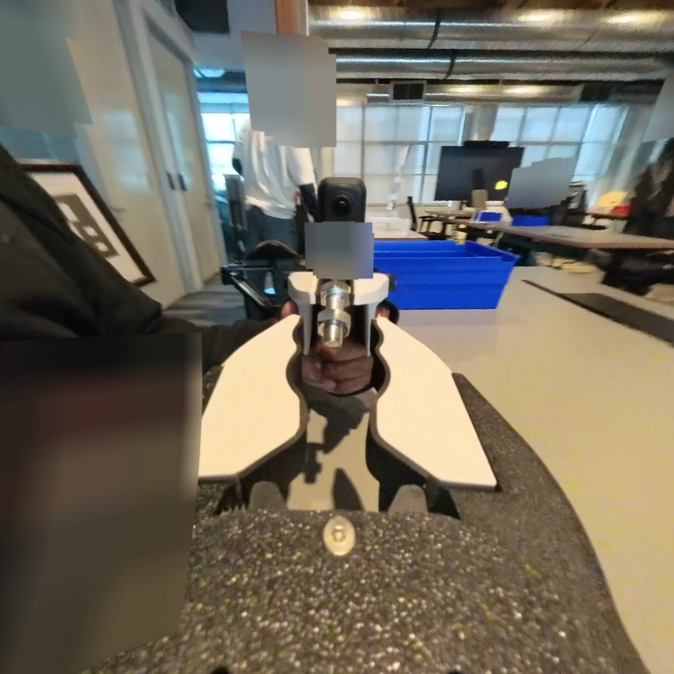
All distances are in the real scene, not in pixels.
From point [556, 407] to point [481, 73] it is 589 centimetres.
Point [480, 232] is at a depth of 364 centimetres.
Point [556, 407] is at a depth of 30 centimetres.
